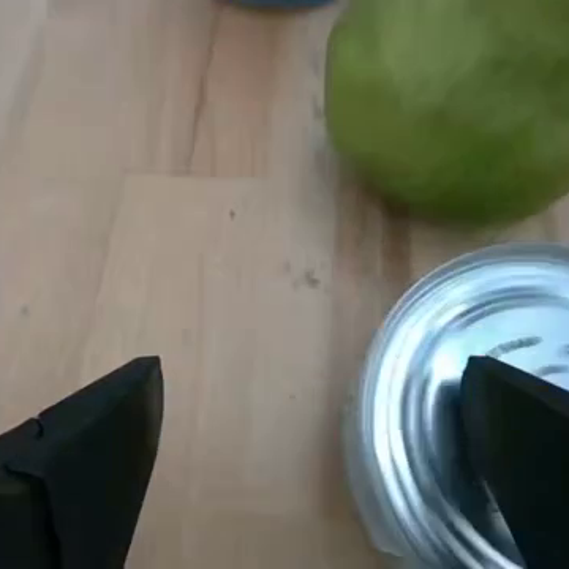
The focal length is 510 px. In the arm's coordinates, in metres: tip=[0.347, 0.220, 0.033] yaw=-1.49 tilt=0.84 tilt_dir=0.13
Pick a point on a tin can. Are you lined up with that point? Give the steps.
Tin can: at (544, 307)
Going straight down, the gripper lands at: (306, 414)
Offset right in the picture: about 0.054 m
Offset up in the picture: about 0.017 m
Picture right, in the arm's axes = (cos(yaw), sin(yaw)) = (cos(-1.49), sin(-1.49)) = (0.081, -0.997)
Picture up, in the arm's axes = (-sin(yaw), cos(yaw)) = (0.997, 0.081)
Move = offset right * picture right + offset up * picture up = 0.054 * (0.081, -0.997) + 0.017 * (0.997, 0.081) = (0.021, -0.052) m
Target = tip + move = (0.347, 0.220) + (0.021, -0.052) = (0.368, 0.168) m
Distance to move = sqrt(0.021^2 + (-0.052)^2) = 0.056 m
Lined up (within 0.02 m)? 0.056 >= 0.02, so no
